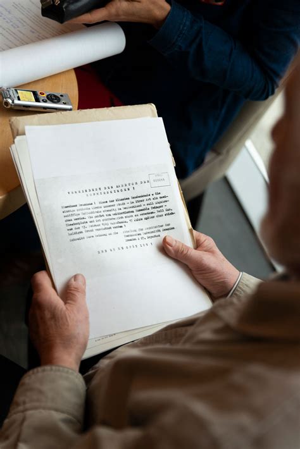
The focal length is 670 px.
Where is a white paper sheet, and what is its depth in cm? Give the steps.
Location: (37, 217)
Edge pixels: (11, 147), (119, 344)
Apparent span = √((119 - 11)² + (344 - 147)²) = 225 px
Real span ≈ 28.9 cm
Depth = focal length × real span / apparent span = 670 × 28.9 / 225 = 86.1 cm
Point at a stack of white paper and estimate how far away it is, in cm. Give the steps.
Location: (110, 222)
Edge pixels: (72, 126), (154, 331)
Apparent span = √((154 - 72)² + (331 - 126)²) = 221 px
Real span ≈ 29.3 cm
Depth = focal length × real span / apparent span = 670 × 29.3 / 221 = 88.8 cm
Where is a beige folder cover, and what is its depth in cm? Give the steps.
Location: (81, 116)
Edge pixels: (9, 124), (155, 109)
Apparent span = √((155 - 9)² + (124 - 109)²) = 147 px
Real span ≈ 20.4 cm
Depth = focal length × real span / apparent span = 670 × 20.4 / 147 = 93.0 cm
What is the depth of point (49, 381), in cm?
75.8
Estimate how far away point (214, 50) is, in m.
1.121
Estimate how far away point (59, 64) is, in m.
0.994
